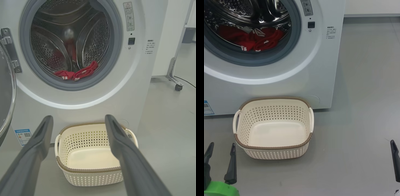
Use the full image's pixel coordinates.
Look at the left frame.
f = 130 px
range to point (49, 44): 69 cm
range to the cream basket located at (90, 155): 57 cm
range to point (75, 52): 73 cm
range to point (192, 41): 288 cm
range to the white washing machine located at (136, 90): 53 cm
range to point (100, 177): 38 cm
